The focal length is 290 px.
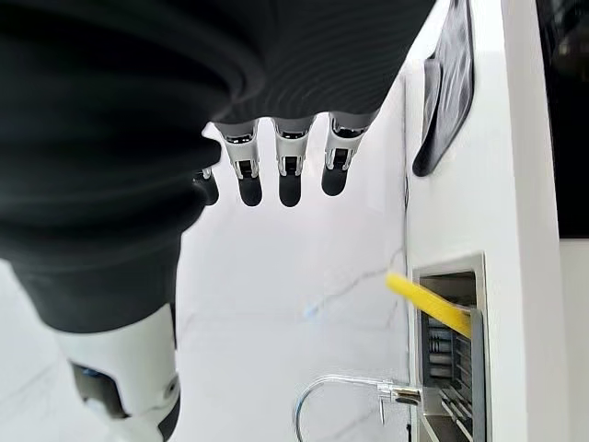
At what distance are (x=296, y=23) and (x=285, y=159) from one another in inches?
4.32

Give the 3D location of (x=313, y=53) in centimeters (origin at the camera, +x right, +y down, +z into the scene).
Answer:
(0.8, -4.6, 7.2)

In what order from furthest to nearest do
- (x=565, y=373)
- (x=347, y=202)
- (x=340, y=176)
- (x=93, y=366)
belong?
(x=347, y=202)
(x=565, y=373)
(x=340, y=176)
(x=93, y=366)

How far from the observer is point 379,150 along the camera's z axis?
90.0 cm

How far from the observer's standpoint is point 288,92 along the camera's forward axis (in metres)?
0.084

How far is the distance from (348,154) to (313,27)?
10.9 cm

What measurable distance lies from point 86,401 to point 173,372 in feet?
0.071

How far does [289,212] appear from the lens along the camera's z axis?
0.943 meters

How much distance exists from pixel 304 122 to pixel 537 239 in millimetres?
343

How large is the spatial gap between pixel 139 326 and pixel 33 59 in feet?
0.166

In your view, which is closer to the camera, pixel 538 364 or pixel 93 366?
pixel 93 366

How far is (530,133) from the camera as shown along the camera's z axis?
336 mm

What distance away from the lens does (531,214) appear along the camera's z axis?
327mm

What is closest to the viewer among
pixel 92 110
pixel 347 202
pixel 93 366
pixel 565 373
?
pixel 92 110

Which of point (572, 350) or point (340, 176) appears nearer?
point (340, 176)

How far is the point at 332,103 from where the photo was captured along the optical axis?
9.3 centimetres

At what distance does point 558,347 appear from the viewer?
0.300 metres

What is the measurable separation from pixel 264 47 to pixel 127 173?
1.57 inches

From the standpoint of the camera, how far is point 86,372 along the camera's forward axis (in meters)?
0.066

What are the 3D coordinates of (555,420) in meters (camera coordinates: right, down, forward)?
(0.285, 0.188, 0.292)

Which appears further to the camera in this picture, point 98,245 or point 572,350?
point 572,350

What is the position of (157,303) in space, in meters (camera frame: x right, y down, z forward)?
(-0.027, 0.015, 0.065)

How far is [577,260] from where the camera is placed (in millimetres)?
308
